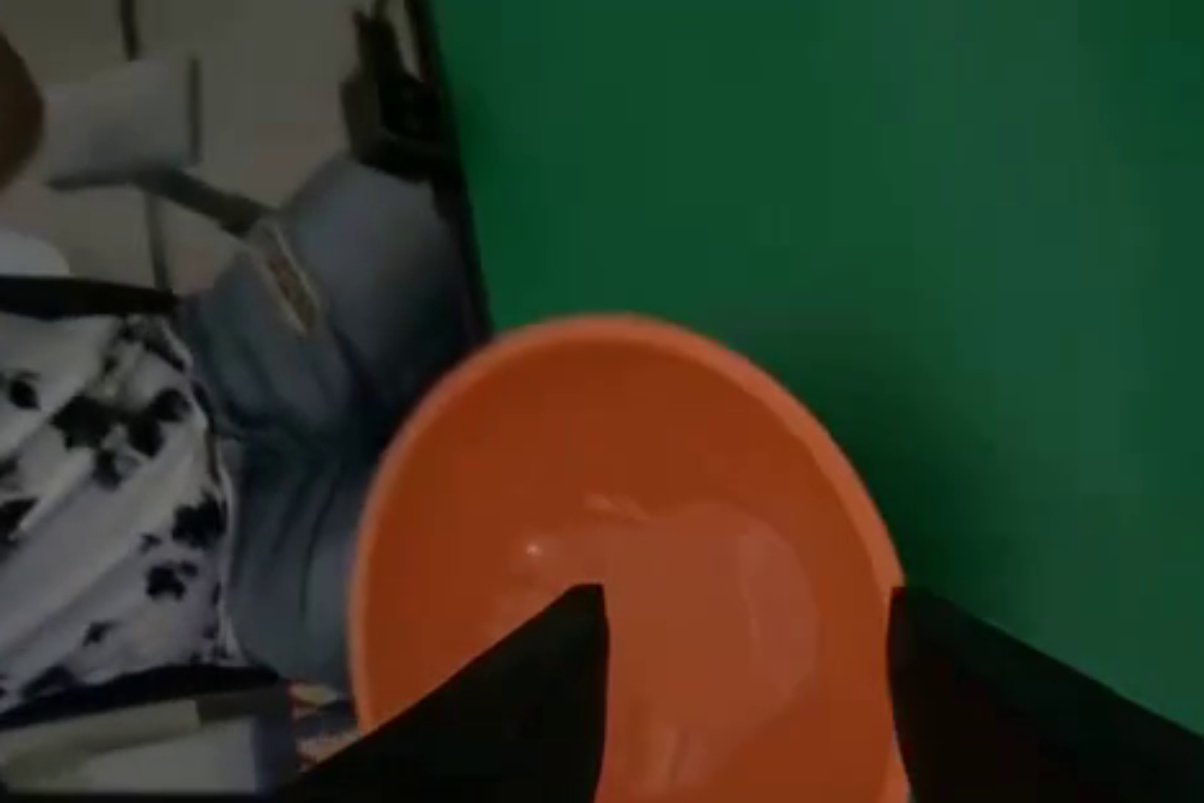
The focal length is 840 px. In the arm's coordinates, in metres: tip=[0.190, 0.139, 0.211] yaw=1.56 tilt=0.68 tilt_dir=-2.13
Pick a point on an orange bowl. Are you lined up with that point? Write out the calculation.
Orange bowl: pixel (613, 539)
Spot straight below the gripper: (1060, 508)
Gap right in the picture ≈ -0.166 m
Gap up in the picture ≈ -0.017 m
Picture right, in the arm's axes = (cos(yaw), sin(yaw)) = (cos(1.56), sin(1.56)) = (0.011, 1.000)
Picture up, in the arm's axes = (-sin(yaw), cos(yaw)) = (-1.000, 0.011)
Move = gap right * picture right + gap up * picture up = -0.166 * (0.011, 1.000) + (-0.017) * (-1.000, 0.011) = (0.015, -0.166) m
Target = tip + move = (0.190, 0.139) + (0.015, -0.166) = (0.205, -0.027) m
Distance to move = sqrt(0.015^2 + (-0.166)^2) = 0.167 m
Lined up (within 0.02 m)? 0.167 >= 0.02, so no
